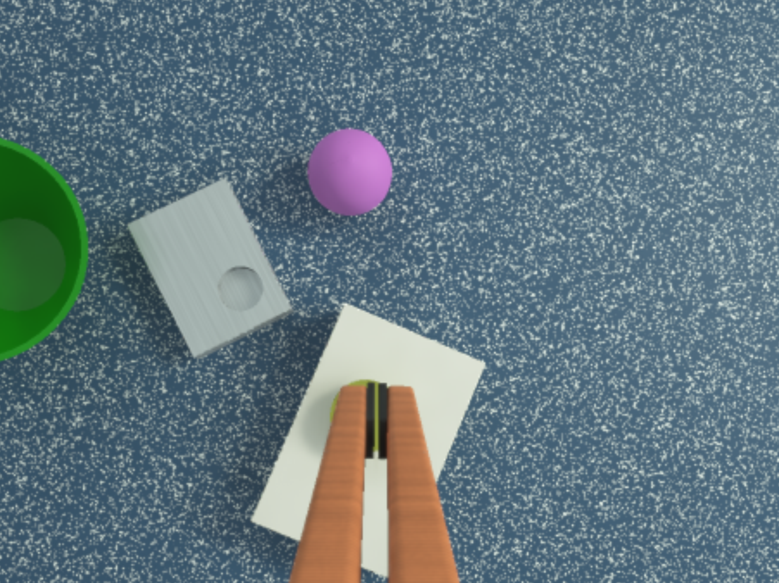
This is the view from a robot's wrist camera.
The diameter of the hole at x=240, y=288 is 23mm.
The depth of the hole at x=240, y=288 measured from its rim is 8mm.
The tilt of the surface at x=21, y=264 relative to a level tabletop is 0 degrees.
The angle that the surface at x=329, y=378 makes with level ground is 0 degrees.
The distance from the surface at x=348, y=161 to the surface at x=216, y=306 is 98mm.
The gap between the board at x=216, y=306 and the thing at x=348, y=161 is 37mm.
